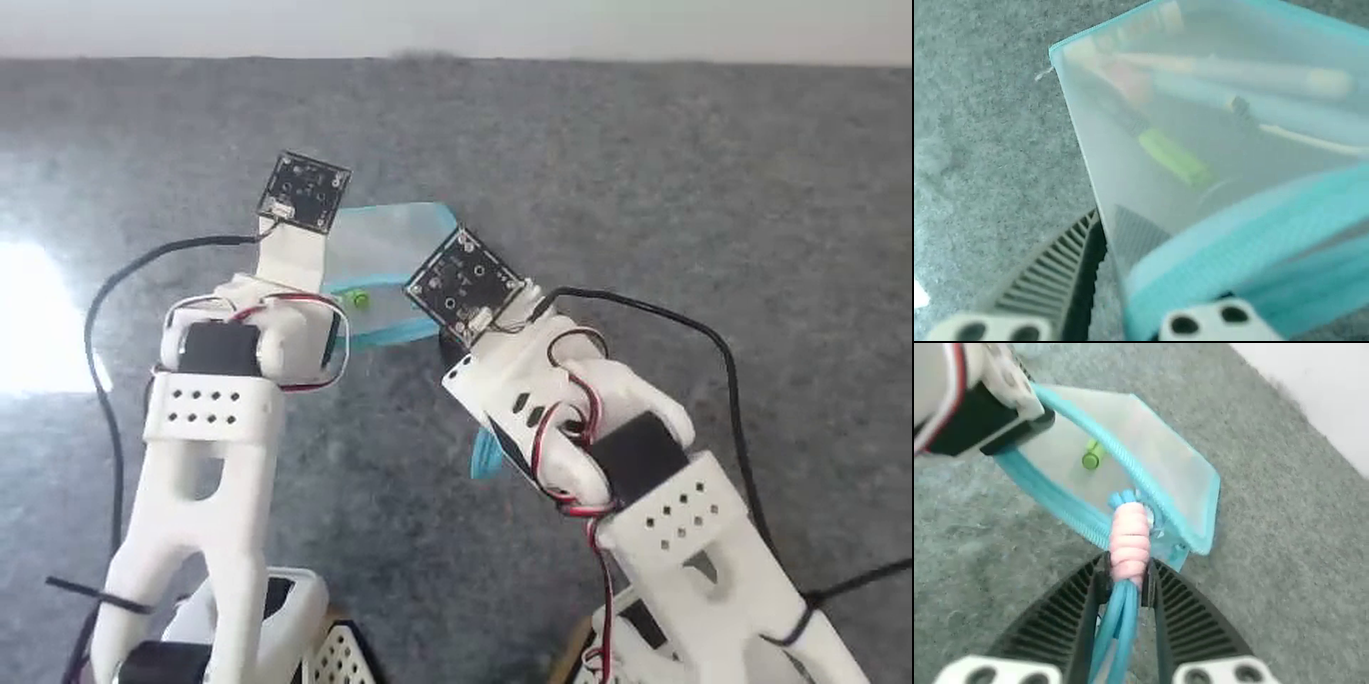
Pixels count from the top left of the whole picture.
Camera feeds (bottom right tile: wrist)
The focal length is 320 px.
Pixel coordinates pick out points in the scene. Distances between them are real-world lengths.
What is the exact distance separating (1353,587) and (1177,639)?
31.7cm

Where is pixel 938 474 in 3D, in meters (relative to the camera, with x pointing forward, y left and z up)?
(0.272, 0.168, 0.030)

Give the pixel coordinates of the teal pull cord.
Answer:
(1117,628)

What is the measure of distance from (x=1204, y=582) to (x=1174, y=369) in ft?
0.819

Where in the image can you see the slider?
(1152, 527)

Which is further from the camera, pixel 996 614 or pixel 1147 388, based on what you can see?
pixel 1147 388

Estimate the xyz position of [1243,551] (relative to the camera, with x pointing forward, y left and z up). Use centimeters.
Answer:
(31.4, -10.2, -3.9)

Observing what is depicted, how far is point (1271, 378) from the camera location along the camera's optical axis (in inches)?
15.76

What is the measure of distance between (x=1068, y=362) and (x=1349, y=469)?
0.355 meters

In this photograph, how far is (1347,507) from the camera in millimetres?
369

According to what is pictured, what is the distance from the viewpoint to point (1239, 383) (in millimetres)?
401

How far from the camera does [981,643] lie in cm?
23.0

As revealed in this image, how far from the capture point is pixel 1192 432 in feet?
1.164

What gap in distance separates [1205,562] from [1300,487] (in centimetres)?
15.4

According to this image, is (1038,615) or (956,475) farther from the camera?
(956,475)

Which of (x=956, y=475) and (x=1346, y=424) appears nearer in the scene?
(x=956, y=475)

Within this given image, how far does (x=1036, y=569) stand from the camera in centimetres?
26.0

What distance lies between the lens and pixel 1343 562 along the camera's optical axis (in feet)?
1.103

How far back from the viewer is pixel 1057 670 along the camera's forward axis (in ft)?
0.242
